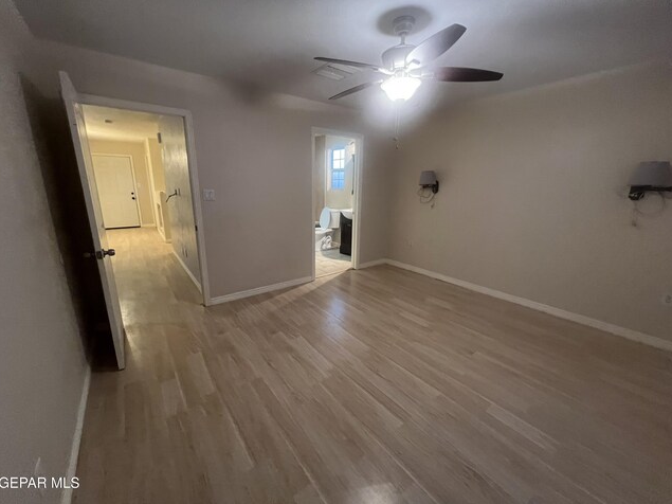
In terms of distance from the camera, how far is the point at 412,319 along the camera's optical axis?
9.22 feet

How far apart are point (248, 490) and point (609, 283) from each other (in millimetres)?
3388

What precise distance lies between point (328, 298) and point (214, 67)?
2.57 metres

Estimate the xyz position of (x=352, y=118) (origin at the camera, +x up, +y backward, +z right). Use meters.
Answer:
(1.85, -3.76, 0.23)

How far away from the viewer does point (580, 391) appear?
6.08ft

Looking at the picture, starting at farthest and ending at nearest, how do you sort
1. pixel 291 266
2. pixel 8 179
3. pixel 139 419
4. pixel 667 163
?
1. pixel 291 266
2. pixel 667 163
3. pixel 139 419
4. pixel 8 179

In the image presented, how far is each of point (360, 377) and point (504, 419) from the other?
0.90 metres

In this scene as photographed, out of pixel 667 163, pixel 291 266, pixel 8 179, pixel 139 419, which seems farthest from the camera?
pixel 291 266

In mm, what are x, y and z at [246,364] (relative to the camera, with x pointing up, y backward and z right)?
(-860, -2073, -687)

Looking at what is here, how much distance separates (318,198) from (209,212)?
4464 mm

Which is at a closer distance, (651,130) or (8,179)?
(8,179)

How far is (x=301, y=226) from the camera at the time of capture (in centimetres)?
359

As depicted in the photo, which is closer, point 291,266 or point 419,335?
point 419,335

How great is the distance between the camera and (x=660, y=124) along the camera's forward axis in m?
2.23

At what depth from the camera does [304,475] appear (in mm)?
1295

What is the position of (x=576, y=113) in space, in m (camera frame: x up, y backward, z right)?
(1.33, -2.62, 2.31)

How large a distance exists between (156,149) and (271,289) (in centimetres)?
545

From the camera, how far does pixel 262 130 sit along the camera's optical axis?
304 cm

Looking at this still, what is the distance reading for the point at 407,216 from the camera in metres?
4.35

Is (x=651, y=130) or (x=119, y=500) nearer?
(x=119, y=500)

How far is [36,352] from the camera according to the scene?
1145mm

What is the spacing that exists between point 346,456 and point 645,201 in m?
3.16

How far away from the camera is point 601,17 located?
5.40 ft
